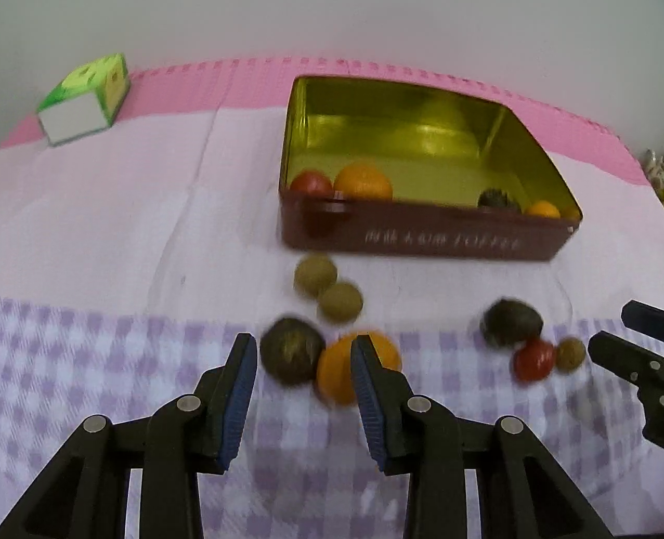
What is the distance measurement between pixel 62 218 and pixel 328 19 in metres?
0.41

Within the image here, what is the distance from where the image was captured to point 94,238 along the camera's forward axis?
0.664 feet

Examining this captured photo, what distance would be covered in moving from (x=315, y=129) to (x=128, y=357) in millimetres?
259

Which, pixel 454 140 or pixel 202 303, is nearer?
pixel 202 303

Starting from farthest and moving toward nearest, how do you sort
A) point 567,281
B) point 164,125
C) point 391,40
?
point 391,40, point 164,125, point 567,281

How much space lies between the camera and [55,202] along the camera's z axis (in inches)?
8.61

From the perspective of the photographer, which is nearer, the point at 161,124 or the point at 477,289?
the point at 477,289

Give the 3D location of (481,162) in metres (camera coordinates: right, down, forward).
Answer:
(0.158, -0.109, 0.296)

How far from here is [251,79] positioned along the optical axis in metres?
0.35

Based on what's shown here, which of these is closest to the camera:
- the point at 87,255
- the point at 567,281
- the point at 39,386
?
the point at 39,386

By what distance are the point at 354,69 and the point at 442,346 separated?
38.1 cm

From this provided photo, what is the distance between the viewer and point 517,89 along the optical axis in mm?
418

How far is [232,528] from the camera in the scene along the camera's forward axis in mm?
118

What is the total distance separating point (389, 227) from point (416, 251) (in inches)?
1.34

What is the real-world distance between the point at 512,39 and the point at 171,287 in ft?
1.86

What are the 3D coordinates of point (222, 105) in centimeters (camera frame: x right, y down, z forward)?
(-12.1, -18.6, 31.4)

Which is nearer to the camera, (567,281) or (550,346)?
(550,346)

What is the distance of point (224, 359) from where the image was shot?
16.9 centimetres

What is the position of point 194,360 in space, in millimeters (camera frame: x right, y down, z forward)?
(-77, 53, 166)

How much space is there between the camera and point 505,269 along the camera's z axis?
0.735ft

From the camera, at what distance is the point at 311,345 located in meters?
0.16

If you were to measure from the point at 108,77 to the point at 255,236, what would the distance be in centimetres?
30.4

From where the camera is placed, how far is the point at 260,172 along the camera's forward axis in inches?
9.99
